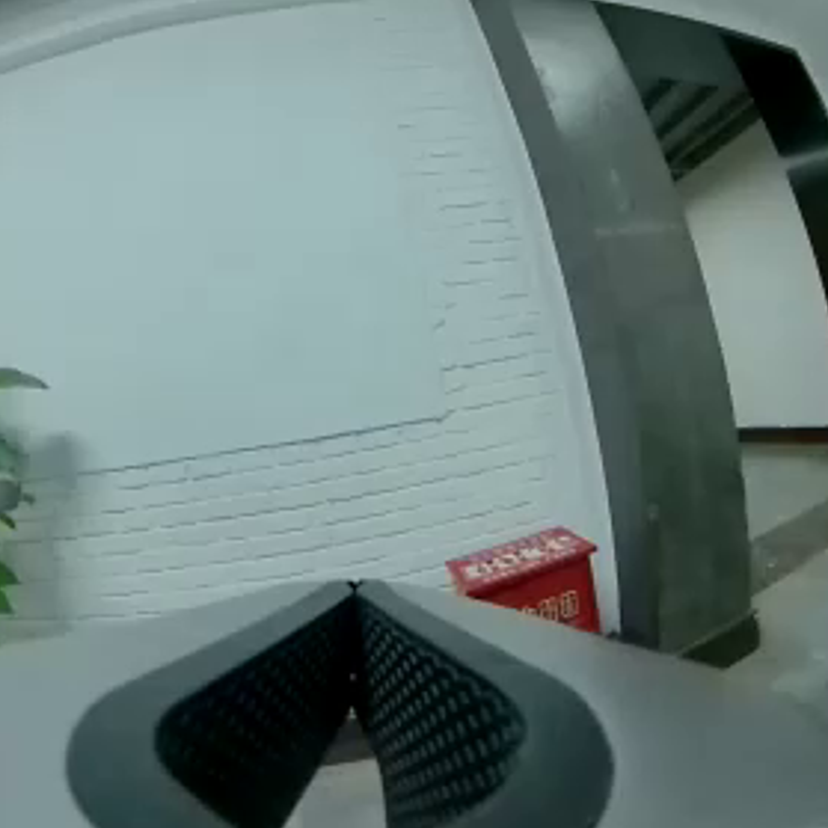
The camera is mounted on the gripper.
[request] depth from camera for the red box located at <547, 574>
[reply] 1.022 metres
